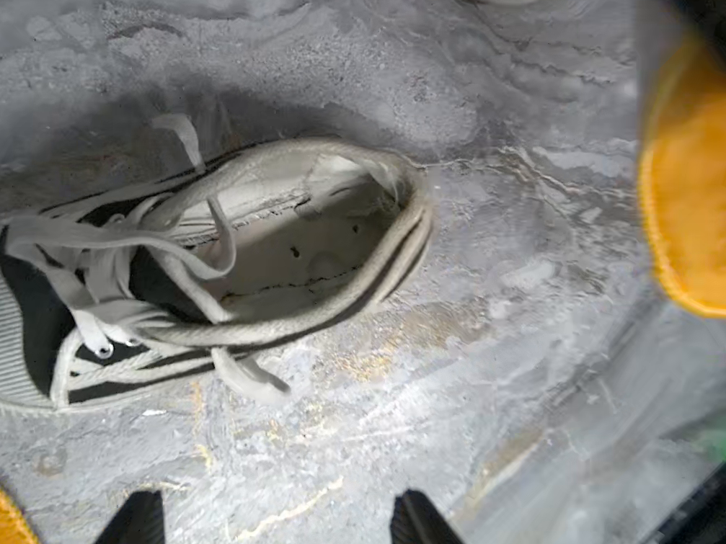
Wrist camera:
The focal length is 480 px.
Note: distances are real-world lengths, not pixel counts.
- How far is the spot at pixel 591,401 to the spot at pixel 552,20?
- I'd say 233 mm.
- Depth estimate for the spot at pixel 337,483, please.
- The camera is 277 mm from the spot at pixel 337,483.
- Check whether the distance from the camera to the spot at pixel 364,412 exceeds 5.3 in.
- yes
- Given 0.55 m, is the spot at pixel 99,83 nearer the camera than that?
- yes
